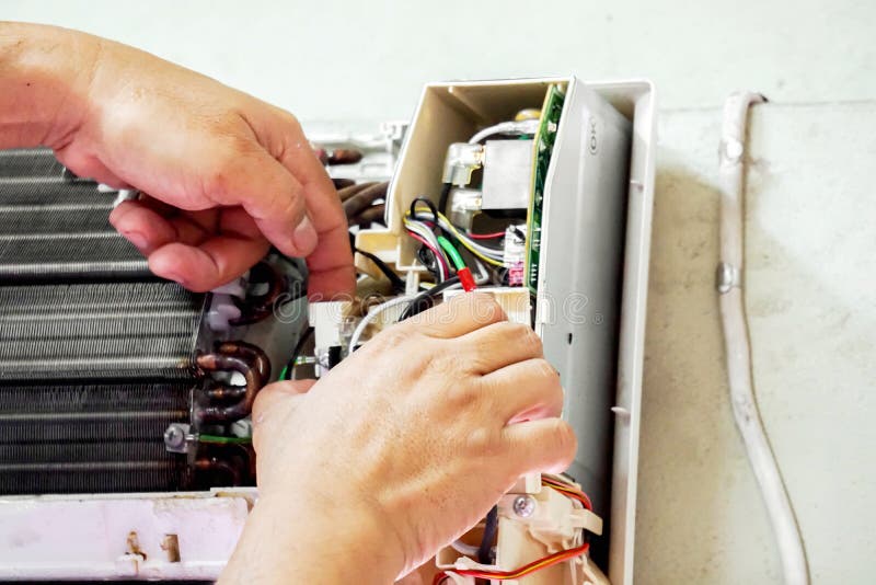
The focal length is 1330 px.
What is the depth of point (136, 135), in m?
0.54
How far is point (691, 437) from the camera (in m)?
0.63
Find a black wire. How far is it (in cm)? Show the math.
Location: (426, 298)
Opposite edges: (399, 319), (458, 276)
Size in pixels = √((458 − 399)² + (319 − 276)²) = 73 px
Physical size ≈ 3.1 cm
Distance = focal length × physical size ÷ size in pixels = 1330 × 3.1 ÷ 73 = 56.5 cm
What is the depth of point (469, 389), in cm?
47.5
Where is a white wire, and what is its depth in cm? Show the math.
Location: (375, 316)
Opposite edges: (349, 340), (415, 295)
Size in pixels = √((415 − 349)² + (340 − 295)²) = 80 px
Physical size ≈ 3.4 cm
Distance = focal length × physical size ÷ size in pixels = 1330 × 3.4 ÷ 80 = 56.5 cm
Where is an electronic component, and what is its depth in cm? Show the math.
Location: (541, 179)
Opposite edges: (532, 293), (554, 84)
Size in pixels = √((554 − 532)² + (293 − 84)²) = 210 px
Physical size ≈ 9.0 cm
Distance = focal length × physical size ÷ size in pixels = 1330 × 9.0 ÷ 210 = 57.0 cm
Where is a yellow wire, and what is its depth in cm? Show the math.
Location: (460, 238)
Opposite edges: (417, 208), (503, 265)
Size in pixels = √((503 − 417)² + (265 − 208)²) = 103 px
Physical size ≈ 4.5 cm
Distance = focal length × physical size ÷ size in pixels = 1330 × 4.5 ÷ 103 = 58.1 cm
